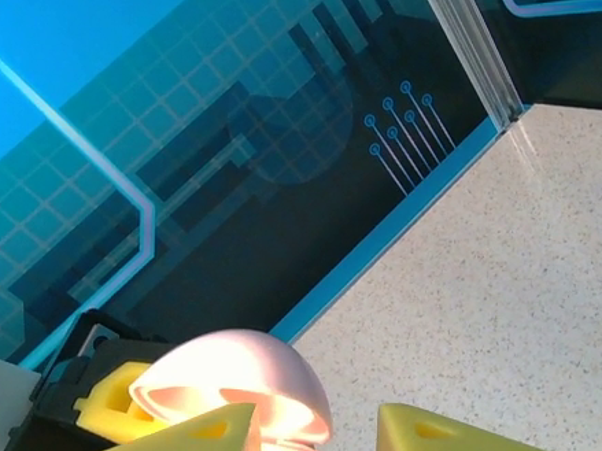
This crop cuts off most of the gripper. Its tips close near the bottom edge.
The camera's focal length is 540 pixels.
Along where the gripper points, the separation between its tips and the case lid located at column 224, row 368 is 0.01 meters.
